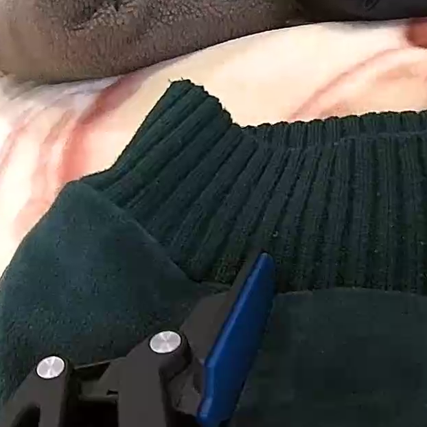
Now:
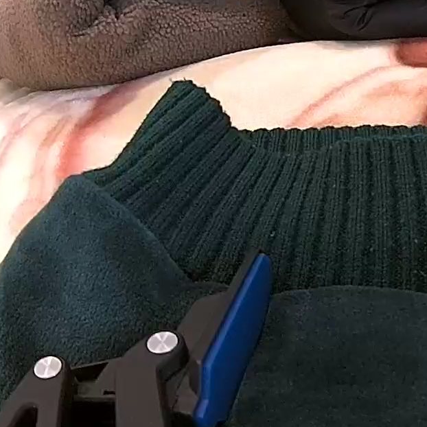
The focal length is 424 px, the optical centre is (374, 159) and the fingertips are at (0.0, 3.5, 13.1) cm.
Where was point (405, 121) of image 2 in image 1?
[415, 106]
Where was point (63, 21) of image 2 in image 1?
[60, 15]
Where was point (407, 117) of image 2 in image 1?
[417, 103]
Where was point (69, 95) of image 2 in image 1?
[73, 88]
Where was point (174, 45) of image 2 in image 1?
[177, 33]
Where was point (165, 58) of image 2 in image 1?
[169, 46]
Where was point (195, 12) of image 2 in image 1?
out of view
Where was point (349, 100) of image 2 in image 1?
[358, 85]
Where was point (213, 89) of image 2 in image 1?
[213, 84]
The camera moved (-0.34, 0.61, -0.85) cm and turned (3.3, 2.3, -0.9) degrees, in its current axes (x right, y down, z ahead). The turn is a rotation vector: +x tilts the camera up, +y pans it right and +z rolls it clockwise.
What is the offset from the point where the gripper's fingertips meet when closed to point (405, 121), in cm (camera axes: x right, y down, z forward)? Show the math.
Same point in image 1: (415, 106)
Lens distortion: small
Without the rotation = (415, 106) rotated by (-3.3, -2.3, 0.9) degrees = (398, 131)
Disparity in y = 131 - 121 = 10 px
Pixels from centre = 131 - 159 = -28 px
Depth = (focal length * move down - pixels from centre * move ahead) / disparity = (424 * 0.61 - (-28) * (-0.85)) / 10 = (258.64 - 23.8) / 10 = 234.84 / 10 = 23.5 cm
Right of the camera = (x - centre x) * depth / focal length = (405 - 374) * 23.5 / 424 = 1.7 cm
Down from the camera = (y - centre y) * depth / focal length = (121 - 159) * 23.5 / 424 = -2.1 cm
Offset = (right, down, depth) - fingertips = (1.7, -2.1, 23.5) - (0.0, 3.5, 13.1) = (1.7, -5.6, 10.4) cm
Would the fingertips close on that exact spot? no
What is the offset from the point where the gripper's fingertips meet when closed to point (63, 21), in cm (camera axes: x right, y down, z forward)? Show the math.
Same point in image 1: (60, 15)
Lens distortion: significant, but it mostly cancels in the depth
Without the rotation = (60, 15) rotated by (-3.3, -2.3, 0.9) degrees = (41, 33)
Disparity in x = 41 - 63 = -22 px
Pixels from centre = 41 - 374 = -333 px
Depth = (focal length * move right - pixels from centre * move ahead) / disparity = (424 * (-0.34) - (-333) * (-0.85)) / (-22) = (-144.16 - 283.05) / (-22) = -427.21 / (-22) = 19.4 cm
Right of the camera ≈ -18.7 cm
Down from the camera ≈ -8.3 cm
Offset = (right, down, depth) - fingertips = (-18.7, -8.3, 19.4) - (0.0, 3.5, 13.1) = (-18.7, -11.8, 6.3) cm
Would the fingertips close on that exact spot? no
